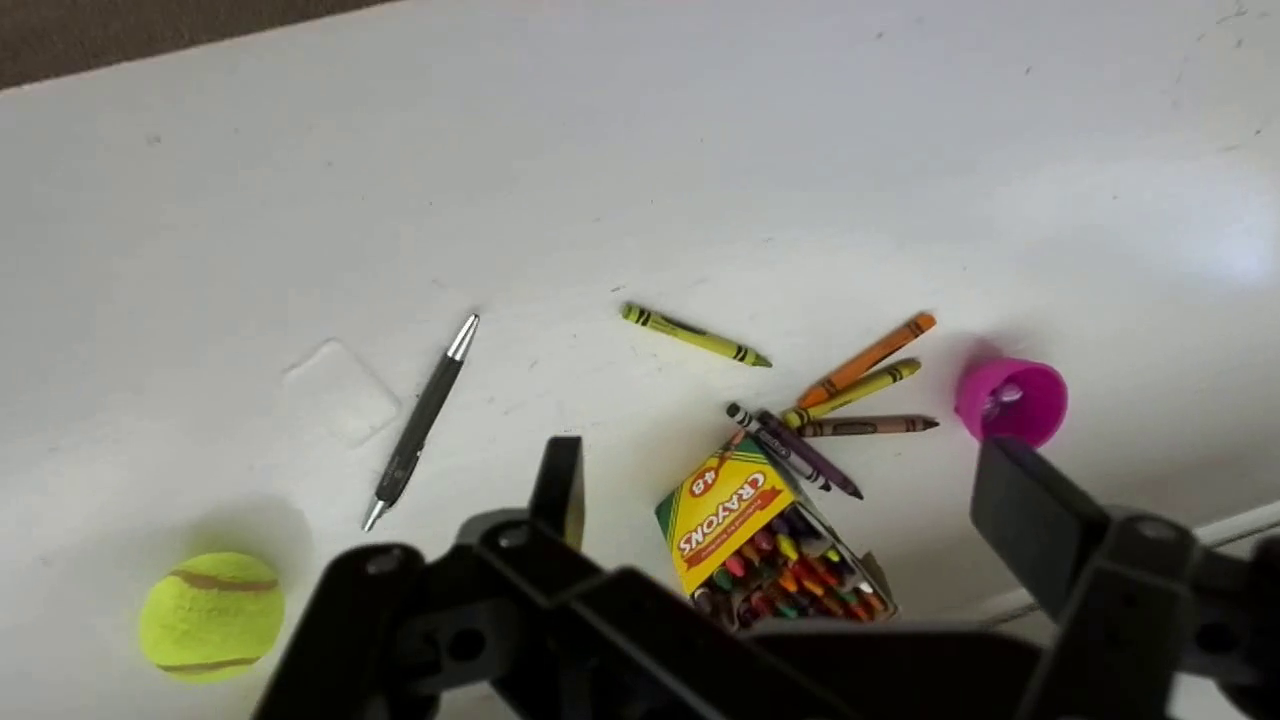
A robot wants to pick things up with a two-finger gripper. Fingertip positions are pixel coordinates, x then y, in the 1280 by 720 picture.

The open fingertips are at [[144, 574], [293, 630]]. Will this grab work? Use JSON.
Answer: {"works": true}

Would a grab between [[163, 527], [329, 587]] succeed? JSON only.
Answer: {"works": false, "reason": "slips"}

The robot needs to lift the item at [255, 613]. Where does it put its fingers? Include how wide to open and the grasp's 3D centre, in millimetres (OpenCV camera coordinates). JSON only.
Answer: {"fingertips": [[133, 574], [301, 632]], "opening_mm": 84, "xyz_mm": [-217, 123, 375]}

